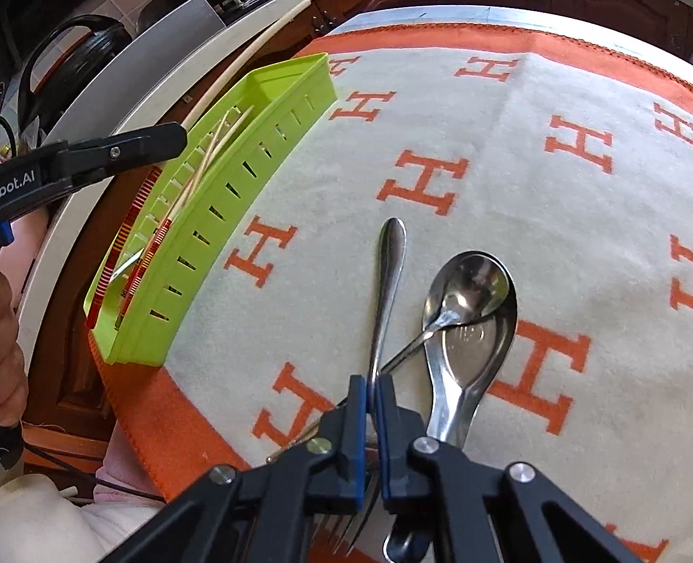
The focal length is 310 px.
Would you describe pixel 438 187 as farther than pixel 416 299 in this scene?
Yes

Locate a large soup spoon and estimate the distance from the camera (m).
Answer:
[485, 353], 0.117 m

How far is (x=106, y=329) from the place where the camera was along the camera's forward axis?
0.204 metres

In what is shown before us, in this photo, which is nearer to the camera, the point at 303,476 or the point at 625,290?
the point at 303,476

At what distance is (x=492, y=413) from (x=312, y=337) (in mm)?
94

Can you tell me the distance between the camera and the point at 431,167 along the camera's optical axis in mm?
175

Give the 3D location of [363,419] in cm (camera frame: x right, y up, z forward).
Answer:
(0.5, -4.4, 9.2)

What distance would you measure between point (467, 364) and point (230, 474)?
97mm

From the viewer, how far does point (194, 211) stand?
0.618 ft

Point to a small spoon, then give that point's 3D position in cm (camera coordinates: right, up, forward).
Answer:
(470, 287), at (5.4, -0.2, 13.0)

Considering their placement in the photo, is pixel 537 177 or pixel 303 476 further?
pixel 537 177

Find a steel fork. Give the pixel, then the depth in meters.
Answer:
[388,277], 0.151 meters

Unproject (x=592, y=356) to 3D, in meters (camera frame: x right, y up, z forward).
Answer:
(0.103, -0.030, 0.098)

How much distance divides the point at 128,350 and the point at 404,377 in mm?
177

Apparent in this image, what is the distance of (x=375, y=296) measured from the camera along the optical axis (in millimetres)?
152

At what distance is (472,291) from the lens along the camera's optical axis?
129 millimetres

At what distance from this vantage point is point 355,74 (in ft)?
0.886

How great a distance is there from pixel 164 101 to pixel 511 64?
0.409 metres

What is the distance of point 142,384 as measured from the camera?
0.653 ft

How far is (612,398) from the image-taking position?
0.087 meters
